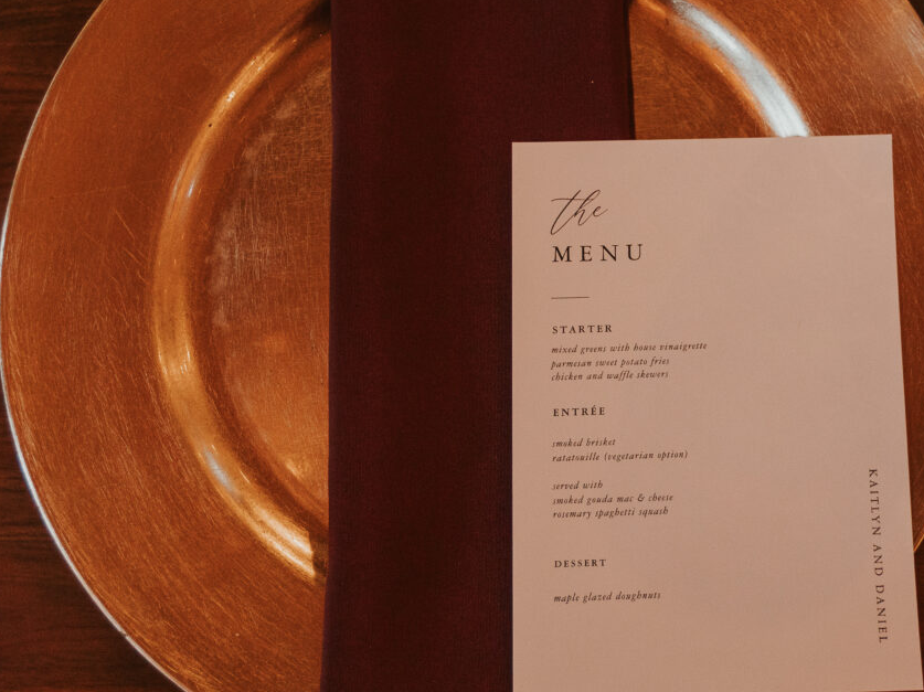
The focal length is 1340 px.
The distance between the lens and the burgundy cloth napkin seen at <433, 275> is 420 mm.
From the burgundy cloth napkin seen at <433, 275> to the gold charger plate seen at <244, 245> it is 64 mm.
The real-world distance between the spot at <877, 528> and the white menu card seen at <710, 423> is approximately 59 mm.
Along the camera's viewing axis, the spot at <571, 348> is 417 mm out.
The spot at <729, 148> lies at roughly 427 mm from the camera.
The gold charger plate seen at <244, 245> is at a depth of 435 mm.
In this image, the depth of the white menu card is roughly 415 mm.
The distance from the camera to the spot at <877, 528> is 408 mm.
